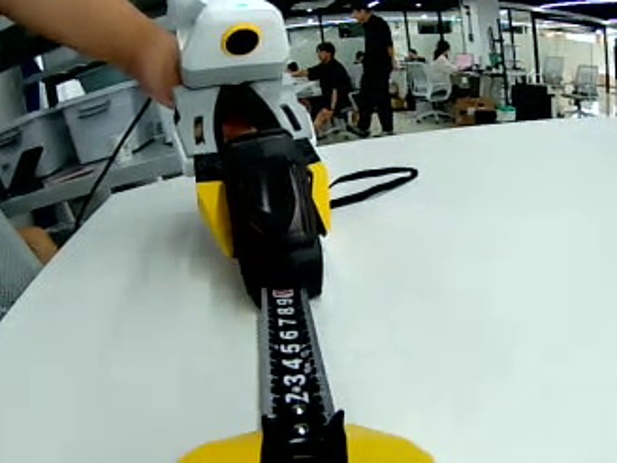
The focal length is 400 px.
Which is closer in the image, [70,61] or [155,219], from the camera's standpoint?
[155,219]

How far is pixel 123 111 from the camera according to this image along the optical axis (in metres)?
1.129

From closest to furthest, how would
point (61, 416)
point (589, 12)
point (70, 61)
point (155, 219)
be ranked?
point (61, 416) < point (155, 219) < point (70, 61) < point (589, 12)

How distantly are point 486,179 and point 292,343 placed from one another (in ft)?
0.943

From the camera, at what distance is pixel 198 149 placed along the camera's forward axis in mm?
255

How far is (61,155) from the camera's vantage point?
120.0cm

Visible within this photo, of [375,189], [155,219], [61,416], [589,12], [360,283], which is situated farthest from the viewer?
[589,12]

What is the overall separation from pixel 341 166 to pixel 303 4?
6103mm

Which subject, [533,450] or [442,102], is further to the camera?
[442,102]

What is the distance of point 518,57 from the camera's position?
4913mm

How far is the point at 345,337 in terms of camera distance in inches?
6.95

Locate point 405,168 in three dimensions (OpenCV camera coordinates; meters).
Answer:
(0.099, -0.065, 0.396)

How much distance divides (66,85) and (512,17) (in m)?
6.085

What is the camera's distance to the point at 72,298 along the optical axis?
24.7 cm

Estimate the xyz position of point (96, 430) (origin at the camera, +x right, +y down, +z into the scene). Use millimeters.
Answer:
(-88, 82, 133)

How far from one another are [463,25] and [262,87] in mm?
6192

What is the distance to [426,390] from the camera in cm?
13.8

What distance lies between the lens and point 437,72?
456.3cm

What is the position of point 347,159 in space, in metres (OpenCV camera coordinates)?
(0.050, -0.094, 0.507)

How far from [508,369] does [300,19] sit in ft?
21.093

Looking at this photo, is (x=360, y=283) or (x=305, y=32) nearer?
(x=360, y=283)

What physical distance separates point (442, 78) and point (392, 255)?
4.984 metres

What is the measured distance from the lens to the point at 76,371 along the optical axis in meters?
0.170
